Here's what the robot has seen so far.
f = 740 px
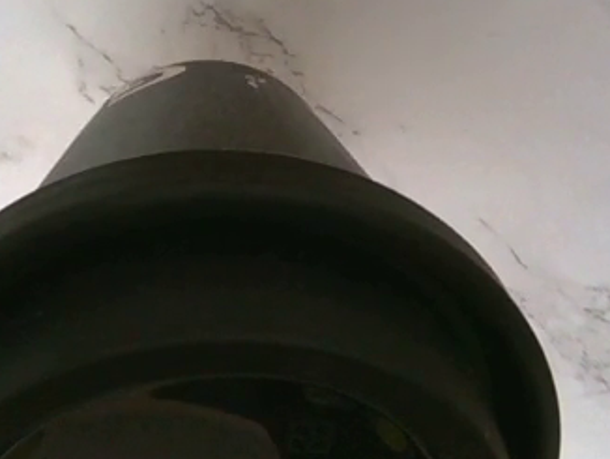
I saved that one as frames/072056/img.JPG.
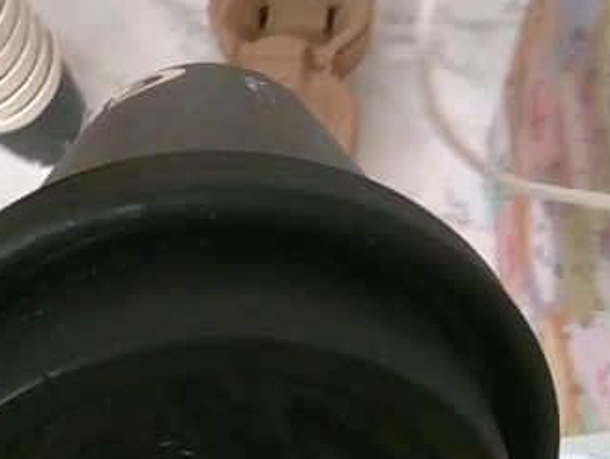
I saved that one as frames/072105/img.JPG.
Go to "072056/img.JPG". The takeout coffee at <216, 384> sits 2.8 inches from the camera.
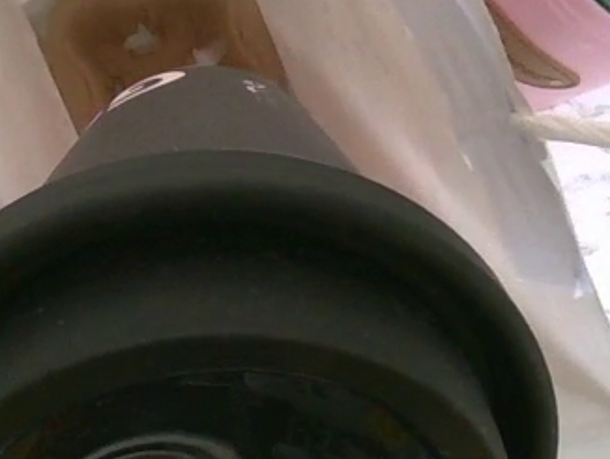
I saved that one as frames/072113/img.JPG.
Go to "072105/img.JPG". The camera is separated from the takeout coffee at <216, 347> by 2.6 inches.
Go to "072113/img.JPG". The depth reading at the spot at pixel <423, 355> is 3.0 inches.
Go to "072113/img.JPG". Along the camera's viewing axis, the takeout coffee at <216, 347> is 2.6 inches out.
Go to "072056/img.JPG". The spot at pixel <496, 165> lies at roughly 9.6 inches from the camera.
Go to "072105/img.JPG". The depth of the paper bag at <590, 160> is 11.2 inches.
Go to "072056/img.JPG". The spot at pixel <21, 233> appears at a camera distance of 2.9 inches.
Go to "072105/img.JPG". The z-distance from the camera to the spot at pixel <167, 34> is 22.5 inches.
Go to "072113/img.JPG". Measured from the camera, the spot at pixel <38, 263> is 3.0 inches away.
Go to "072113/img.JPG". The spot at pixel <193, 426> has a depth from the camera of 2.9 inches.
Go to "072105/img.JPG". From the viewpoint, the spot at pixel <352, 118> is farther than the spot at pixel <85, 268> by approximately 14.9 inches.
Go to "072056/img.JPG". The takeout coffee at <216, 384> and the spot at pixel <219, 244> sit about 0.6 inches from each other.
